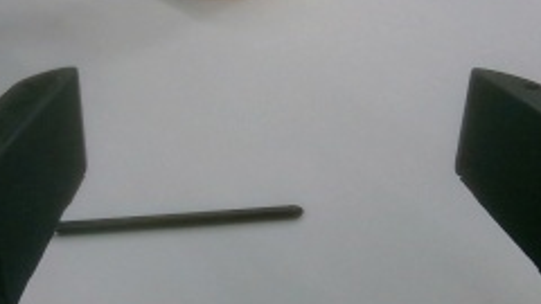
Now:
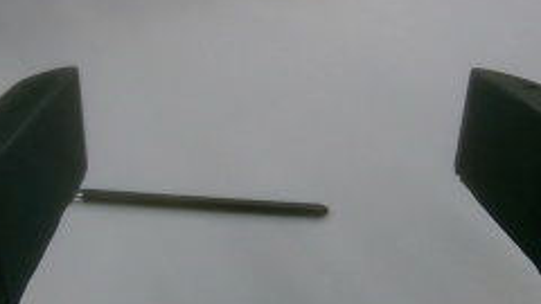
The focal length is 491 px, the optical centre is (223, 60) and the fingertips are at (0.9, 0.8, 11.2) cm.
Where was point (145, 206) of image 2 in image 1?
[124, 230]
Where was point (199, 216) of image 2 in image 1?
[178, 232]
